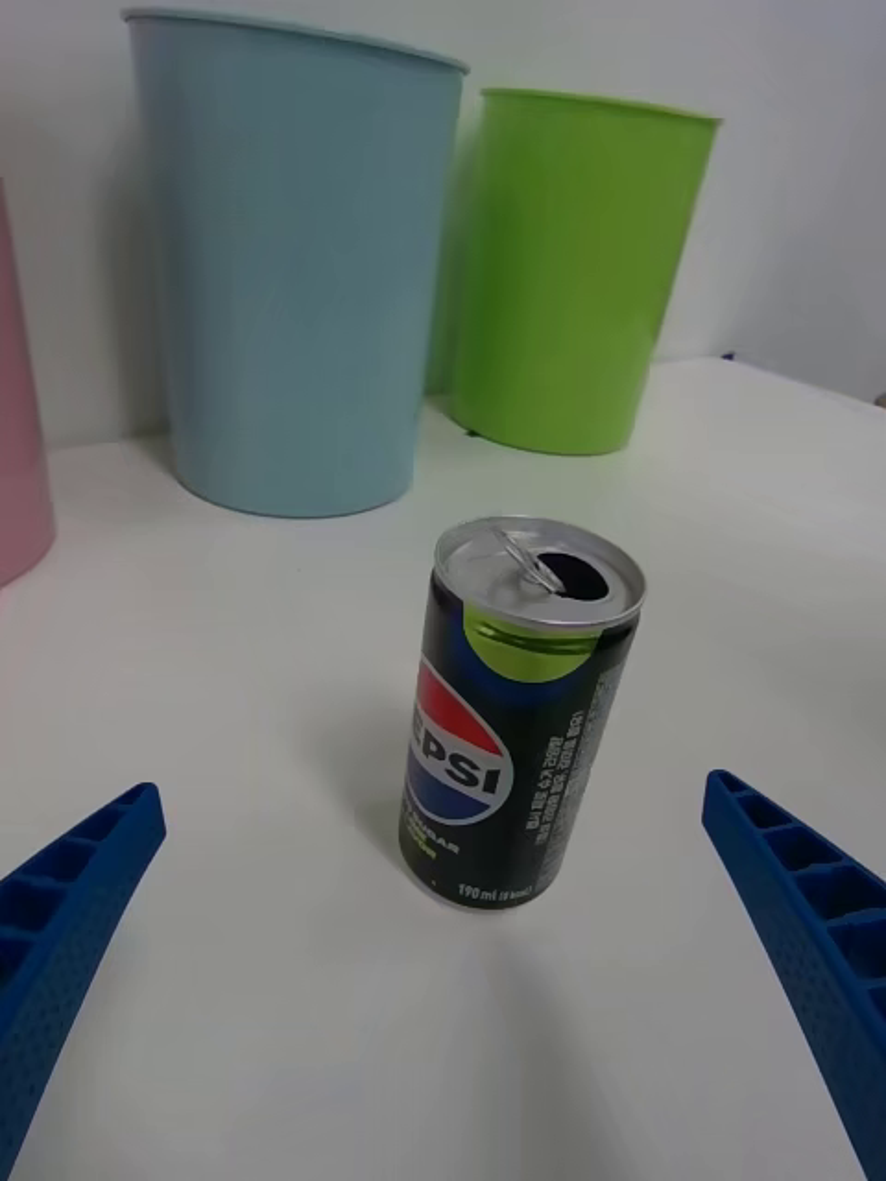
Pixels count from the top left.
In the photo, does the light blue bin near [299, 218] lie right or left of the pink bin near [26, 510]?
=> Right
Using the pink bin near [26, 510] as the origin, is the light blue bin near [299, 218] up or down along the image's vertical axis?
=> Up
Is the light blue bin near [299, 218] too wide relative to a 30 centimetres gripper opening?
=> Nope
